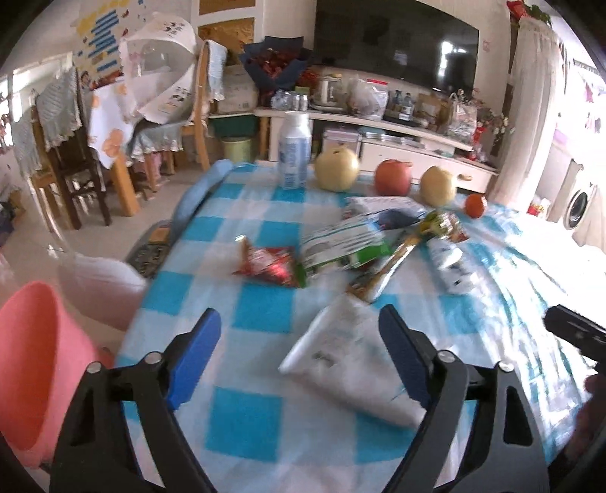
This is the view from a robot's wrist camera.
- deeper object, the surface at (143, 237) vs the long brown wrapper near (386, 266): surface at (143, 237)
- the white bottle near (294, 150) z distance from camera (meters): 0.355
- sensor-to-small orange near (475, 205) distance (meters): 0.375
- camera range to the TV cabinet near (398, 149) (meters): 1.264
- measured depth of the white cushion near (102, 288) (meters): 0.216
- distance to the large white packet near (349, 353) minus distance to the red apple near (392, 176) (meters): -0.209
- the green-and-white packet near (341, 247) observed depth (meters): 0.237
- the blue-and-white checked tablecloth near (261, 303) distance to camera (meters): 0.220
